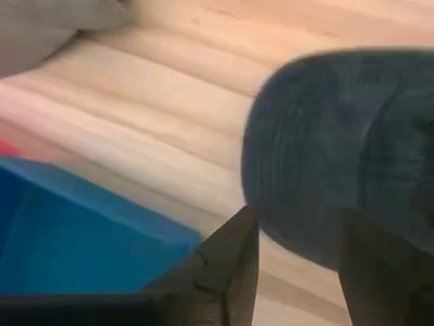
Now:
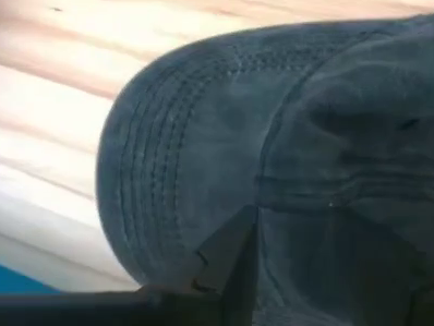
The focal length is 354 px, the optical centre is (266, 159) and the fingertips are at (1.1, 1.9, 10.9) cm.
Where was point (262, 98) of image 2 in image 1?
[364, 104]
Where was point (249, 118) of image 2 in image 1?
[355, 116]
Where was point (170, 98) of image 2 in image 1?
[297, 99]
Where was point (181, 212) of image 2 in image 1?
[305, 176]
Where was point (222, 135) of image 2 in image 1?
[337, 127]
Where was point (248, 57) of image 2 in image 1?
[349, 72]
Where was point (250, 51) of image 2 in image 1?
[350, 68]
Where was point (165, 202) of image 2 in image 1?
[293, 168]
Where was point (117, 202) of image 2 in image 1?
[257, 167]
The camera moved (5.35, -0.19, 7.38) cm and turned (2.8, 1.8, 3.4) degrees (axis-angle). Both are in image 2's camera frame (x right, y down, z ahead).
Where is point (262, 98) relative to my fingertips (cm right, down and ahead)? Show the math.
Match in image 1: (364, 104)
Lens distortion: small
Corrected for the turn = (364, 104) rotated by (-2.8, -1.8, -3.4) degrees = (349, 117)
Parallax in x = 349 - 262 = 87 px
Pixels from centre = 349 - 266 = 83 px
Depth = (focal length × move right - pixels from centre × move ahead) / parallax = (354 × 5.35 - 83 × 7.38) / 87 = (1893.9 - 612.54) / 87 = 1281.36 / 87 = 14.7 cm
Right of the camera = (x - centre x) × depth / focal length = (262 - 266) × 14.7 / 354 = -0.2 cm
Down from the camera = (y - centre y) × depth / focal length = (98 - 159) × 14.7 / 354 = -2.5 cm
From the fingertips = (right, down, depth) - fingertips = (-0.2, -2.5, 14.7) - (1.1, 1.9, 10.9) = (-1.3, -4.4, 3.8) cm
Between the fingers? no
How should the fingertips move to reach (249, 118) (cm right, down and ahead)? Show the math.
Match in image 1: (355, 116)
Lens distortion: small
Corrected for the turn = (355, 116) rotated by (-2.8, -1.8, -3.4) degrees = (341, 129)
Parallax in x = 341 - 249 = 92 px
Pixels from centre = 341 - 266 = 75 px
Depth = (focal length × move right - pixels from centre × move ahead) / parallax = (354 × 5.35 - 75 × 7.38) / 92 = (1893.9 - 553.5) / 92 = 1340.4 / 92 = 14.6 cm
Right of the camera = (x - centre x) × depth / focal length = (249 - 266) × 14.6 / 354 = -0.7 cm
Down from the camera = (y - centre y) × depth / focal length = (118 - 159) × 14.6 / 354 = -1.7 cm
From the fingertips = (right, down, depth) - fingertips = (-0.7, -1.7, 14.6) - (1.1, 1.9, 10.9) = (-1.8, -3.6, 3.7) cm
Between the fingers? no
